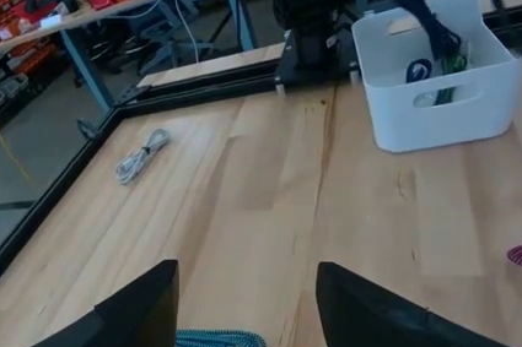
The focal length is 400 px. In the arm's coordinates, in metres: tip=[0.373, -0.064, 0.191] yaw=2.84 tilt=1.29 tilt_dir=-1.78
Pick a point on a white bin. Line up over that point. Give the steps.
White bin: at (415, 125)
Where the gripper would land: below the picture
Error right in the picture ~ 0.153 m
Error up in the picture ~ 0.295 m
Picture right, in the arm's axes = (cos(yaw), sin(yaw)) = (cos(2.84), sin(2.84)) = (-0.955, 0.297)
Picture up, in the arm's axes = (-sin(yaw), cos(yaw)) = (-0.297, -0.955)
Move = error right * picture right + error up * picture up = 0.153 * (-0.955, 0.297) + 0.295 * (-0.297, -0.955) = (-0.234, -0.236) m
Goal = tip + move = (0.373, -0.064) + (-0.234, -0.236) = (0.139, -0.300) m
Distance to move = sqrt((-0.234)**2 + (-0.236)**2) = 0.332 m
Lined up to begin with (within 0.02 m)? 0.332 >= 0.02, so no
